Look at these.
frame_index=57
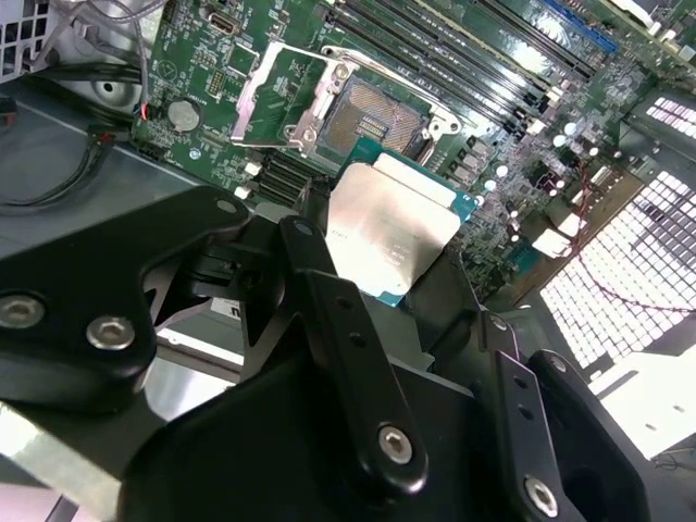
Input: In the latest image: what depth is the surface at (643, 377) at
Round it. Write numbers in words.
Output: Twenty-three centimetres.
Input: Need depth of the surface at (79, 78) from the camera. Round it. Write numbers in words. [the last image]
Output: Twenty-eight centimetres.
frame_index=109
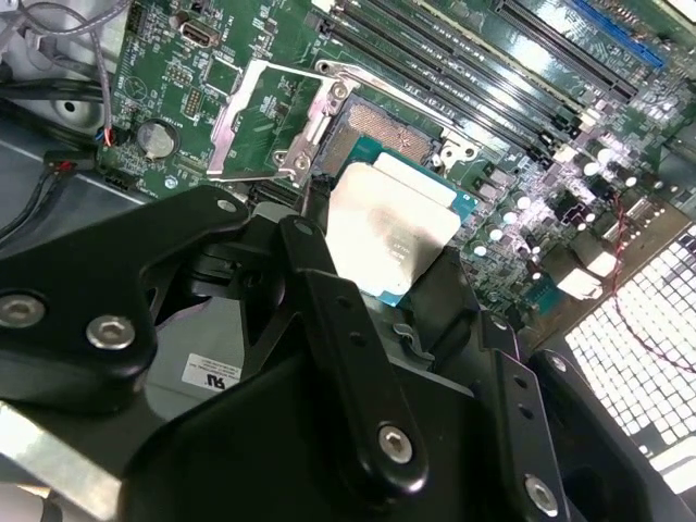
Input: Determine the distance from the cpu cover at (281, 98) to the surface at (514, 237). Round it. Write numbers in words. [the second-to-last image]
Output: Twenty centimetres.
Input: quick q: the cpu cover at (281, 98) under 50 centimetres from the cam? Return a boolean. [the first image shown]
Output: True
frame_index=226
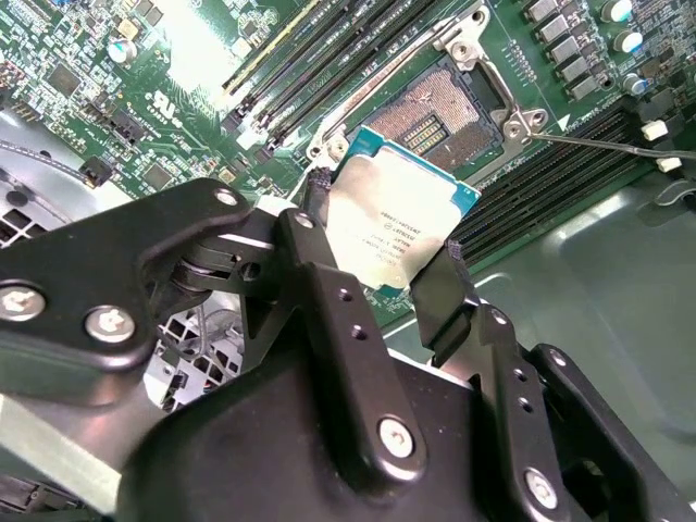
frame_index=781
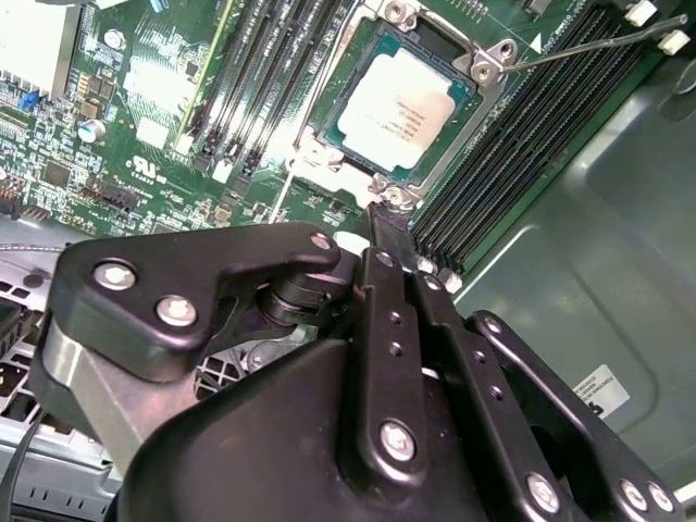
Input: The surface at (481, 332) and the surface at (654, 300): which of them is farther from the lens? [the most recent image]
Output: The surface at (654, 300).
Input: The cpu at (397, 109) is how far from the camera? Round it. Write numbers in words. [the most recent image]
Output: Nineteen centimetres.
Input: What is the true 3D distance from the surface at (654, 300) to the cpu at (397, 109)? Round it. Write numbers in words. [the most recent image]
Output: Thirteen centimetres.
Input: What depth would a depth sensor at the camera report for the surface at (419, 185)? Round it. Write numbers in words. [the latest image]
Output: Twenty-two centimetres.
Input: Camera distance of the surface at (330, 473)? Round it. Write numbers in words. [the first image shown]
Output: Six centimetres.
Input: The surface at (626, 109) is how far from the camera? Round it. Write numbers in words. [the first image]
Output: Twenty-eight centimetres.
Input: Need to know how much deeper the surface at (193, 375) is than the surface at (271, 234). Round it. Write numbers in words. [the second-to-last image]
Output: Seventeen centimetres.
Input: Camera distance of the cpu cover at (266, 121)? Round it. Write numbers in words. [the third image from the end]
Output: Twenty-four centimetres.
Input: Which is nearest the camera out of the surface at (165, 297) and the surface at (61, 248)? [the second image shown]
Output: The surface at (61, 248).
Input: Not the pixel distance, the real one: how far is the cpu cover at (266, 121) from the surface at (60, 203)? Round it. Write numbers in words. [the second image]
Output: Twelve centimetres.
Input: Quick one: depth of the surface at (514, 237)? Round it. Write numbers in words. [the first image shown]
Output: Thirty-two centimetres.
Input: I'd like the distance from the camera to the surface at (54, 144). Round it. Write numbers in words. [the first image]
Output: Twenty-six centimetres.
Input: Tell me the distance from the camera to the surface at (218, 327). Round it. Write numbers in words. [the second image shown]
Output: Twenty-two centimetres.
